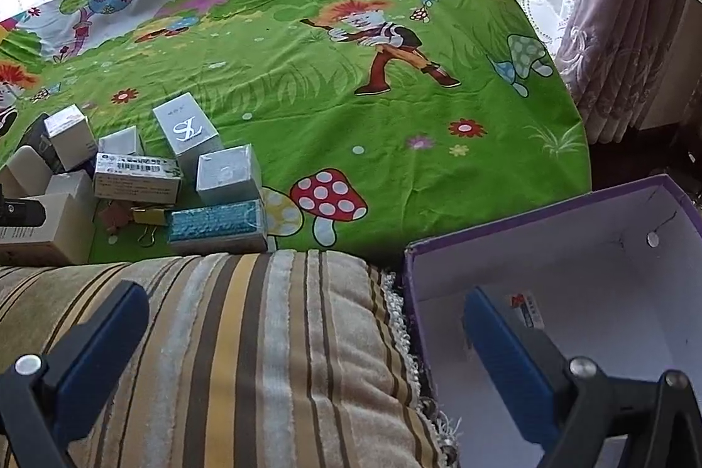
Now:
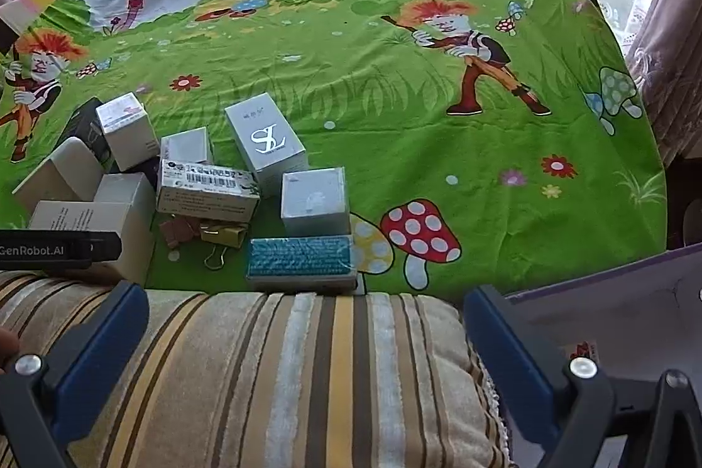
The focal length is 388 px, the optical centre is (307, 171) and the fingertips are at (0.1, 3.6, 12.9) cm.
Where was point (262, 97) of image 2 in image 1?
[184, 96]
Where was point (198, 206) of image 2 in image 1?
[128, 190]
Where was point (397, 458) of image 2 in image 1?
[281, 373]
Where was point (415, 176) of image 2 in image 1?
[323, 150]
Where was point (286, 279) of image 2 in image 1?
[202, 242]
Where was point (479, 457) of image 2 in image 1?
[374, 380]
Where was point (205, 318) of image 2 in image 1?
[125, 272]
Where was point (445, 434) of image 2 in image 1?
[333, 355]
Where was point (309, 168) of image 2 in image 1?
[222, 148]
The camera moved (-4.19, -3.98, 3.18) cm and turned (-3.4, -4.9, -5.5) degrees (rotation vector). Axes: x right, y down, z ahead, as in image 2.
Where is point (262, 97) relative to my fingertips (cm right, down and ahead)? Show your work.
Match in image 1: (184, 96)
Lens distortion: too large to triangulate
Depth by eye ≈ 33.6 cm
Right of the camera ≈ -4.0 cm
Down from the camera ≈ -6.6 cm
From the fingertips = (right, down, depth) − fingertips = (-4.0, -6.6, 33.6) − (0.1, 3.6, 12.9) = (-4.1, -10.2, 20.7) cm
Would closing now pinch that exact spot? no
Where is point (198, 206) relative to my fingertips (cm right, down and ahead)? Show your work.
Match in image 1: (128, 190)
Lens distortion: significant, but it mostly cancels in the depth
Without the rotation = (128, 190) rotated by (3.4, 4.9, 5.5) degrees = (167, 152)
Disparity in y = 152 − 206 = -54 px
Pixels from centre = 152 − 171 = -19 px
Depth = (focal length × move down − pixels from centre × move ahead) / disparity = (388 × (-3.98) − (-19) × 3.18) / (-54) = (-1544.24 − (-60.42)) / (-54) = -1483.82 / (-54) = 27.5 cm
Right of the camera ≈ -8.0 cm
Down from the camera ≈ 2.6 cm
From the fingertips = (right, down, depth) − fingertips = (-8.0, 2.6, 27.5) − (0.1, 3.6, 12.9) = (-8.1, -1.0, 14.6) cm
Would closing now pinch that exact spot? no
